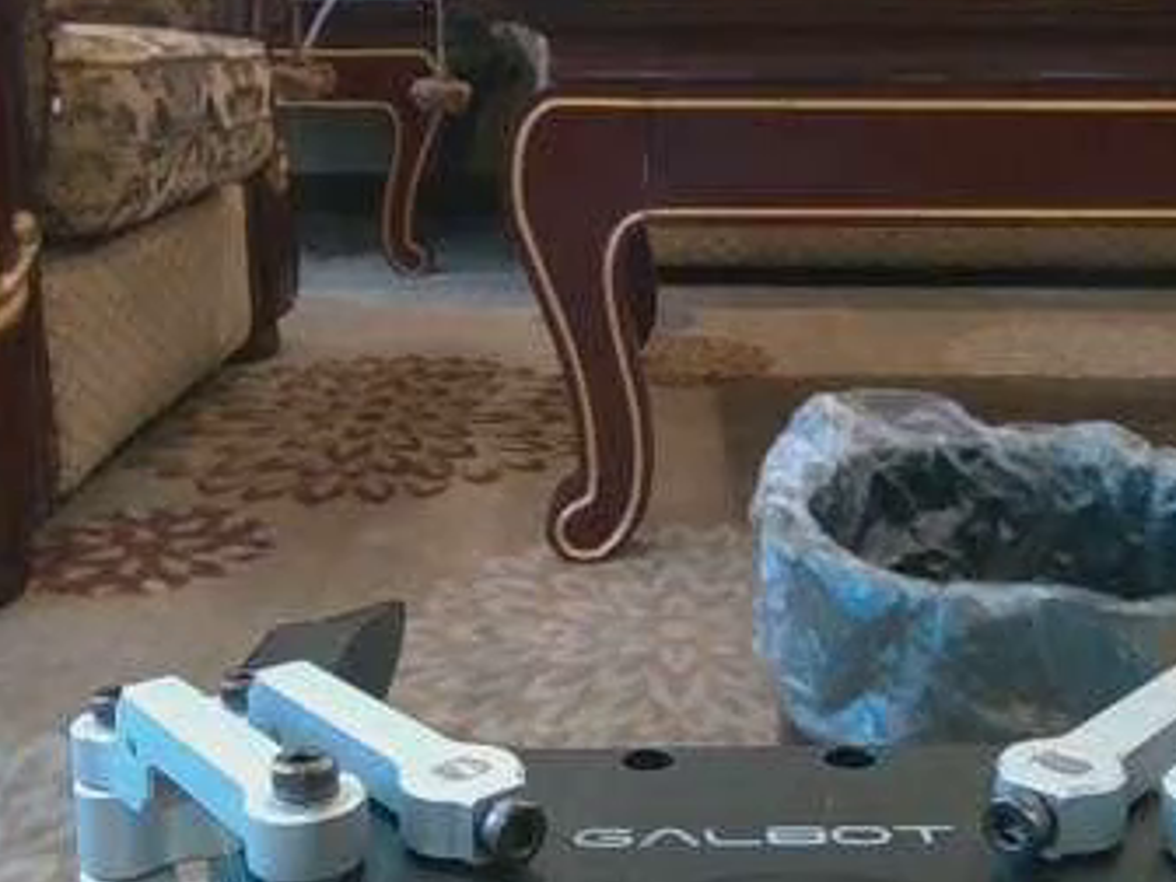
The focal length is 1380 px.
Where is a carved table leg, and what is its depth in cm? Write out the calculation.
Position in the image: (575, 169)
Edges: (574, 109), (588, 557)
Size in the image = sqrt((588 - 574)^2 + (557 - 109)^2) = 448 px
Actual size: about 39.8 cm
Distance from the camera = focal length * actual size / size in the image = 1380 * 39.8 / 448 = 122.6 cm
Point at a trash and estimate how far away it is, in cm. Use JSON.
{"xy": [1097, 523], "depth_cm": 69.4}
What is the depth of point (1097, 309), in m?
2.257
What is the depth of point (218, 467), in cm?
148.1
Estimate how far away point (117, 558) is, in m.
1.243
